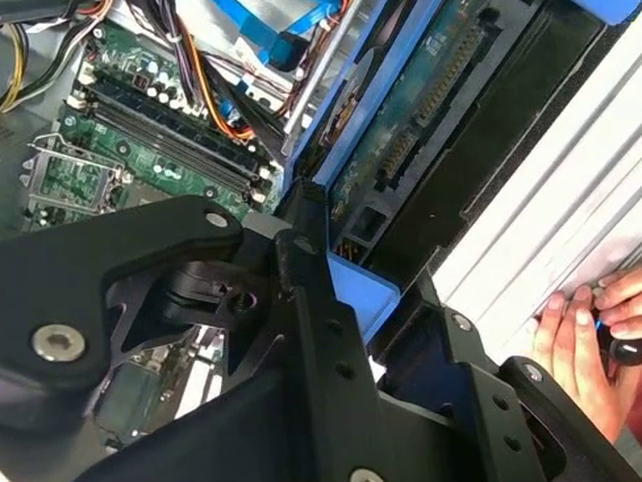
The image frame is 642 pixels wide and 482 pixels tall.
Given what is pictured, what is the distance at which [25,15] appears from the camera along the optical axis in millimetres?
272

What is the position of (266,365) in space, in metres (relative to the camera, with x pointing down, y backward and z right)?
(0.024, -0.098, -0.010)

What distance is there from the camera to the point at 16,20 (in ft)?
0.866

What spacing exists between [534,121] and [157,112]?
0.331 metres

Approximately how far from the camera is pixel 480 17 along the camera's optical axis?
10.9 cm

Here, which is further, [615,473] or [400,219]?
[400,219]

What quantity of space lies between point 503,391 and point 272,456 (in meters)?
0.049

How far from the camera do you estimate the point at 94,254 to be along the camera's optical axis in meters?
0.085

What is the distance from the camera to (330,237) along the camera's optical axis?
0.138 metres

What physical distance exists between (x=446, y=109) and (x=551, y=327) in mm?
425

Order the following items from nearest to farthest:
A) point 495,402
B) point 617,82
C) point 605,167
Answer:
point 495,402 < point 617,82 < point 605,167

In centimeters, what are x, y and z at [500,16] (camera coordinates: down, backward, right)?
(-4.5, -10.6, 3.6)

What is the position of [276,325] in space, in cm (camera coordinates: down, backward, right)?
(1.6, -10.0, -0.8)

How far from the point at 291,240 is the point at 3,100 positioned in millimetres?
365

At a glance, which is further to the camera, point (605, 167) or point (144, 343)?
point (605, 167)

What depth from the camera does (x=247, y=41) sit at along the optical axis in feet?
1.112

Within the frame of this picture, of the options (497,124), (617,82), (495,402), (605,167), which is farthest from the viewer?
(605,167)

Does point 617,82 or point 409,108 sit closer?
point 409,108

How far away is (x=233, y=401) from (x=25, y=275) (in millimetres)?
35

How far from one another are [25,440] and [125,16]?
14.81 inches

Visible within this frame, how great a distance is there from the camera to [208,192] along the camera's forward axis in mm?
429

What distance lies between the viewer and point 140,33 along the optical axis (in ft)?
1.243

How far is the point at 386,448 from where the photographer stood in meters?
0.072
